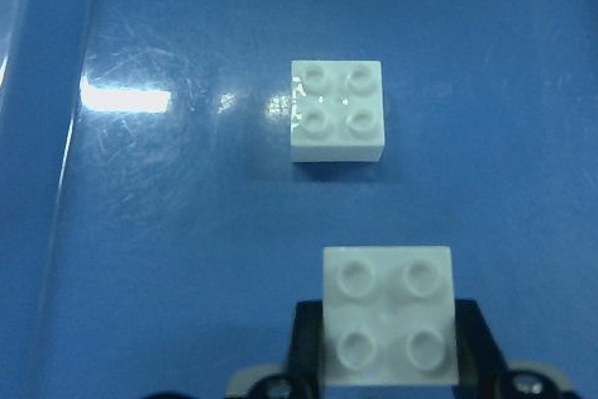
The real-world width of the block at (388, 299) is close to 3.1cm.
